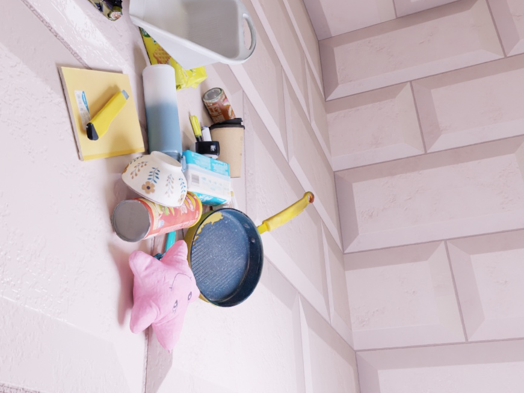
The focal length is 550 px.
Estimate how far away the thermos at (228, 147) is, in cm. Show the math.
Edges: (224, 120), (239, 177)
Real size across the line of sight ≈ 14.3 cm
Size in pixels = √((239 - 224)² + (177 - 120)²) = 59 px
Depth = focal length × real size / size in pixels = 550 × 14.3 / 59 = 133.3 cm
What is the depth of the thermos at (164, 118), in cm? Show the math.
Edges: (165, 64), (174, 159)
Real size across the line of sight ≈ 18.0 cm
Size in pixels = √((174 - 165)² + (159 - 64)²) = 95 px
Depth = focal length × real size / size in pixels = 550 × 18.0 / 95 = 104.2 cm
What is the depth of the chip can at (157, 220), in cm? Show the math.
Edges: (111, 223), (202, 209)
Real size across the line of sight ≈ 16.0 cm
Size in pixels = √((202 - 111)² + (223 - 209)²) = 92 px
Depth = focal length × real size / size in pixels = 550 × 16.0 / 92 = 95.7 cm
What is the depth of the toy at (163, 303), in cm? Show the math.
Edges: (169, 247), (170, 351)
Real size across the line of sight ≈ 17.1 cm
Size in pixels = √((170 - 169)² + (351 - 247)²) = 104 px
Depth = focal length × real size / size in pixels = 550 × 17.1 / 104 = 90.4 cm
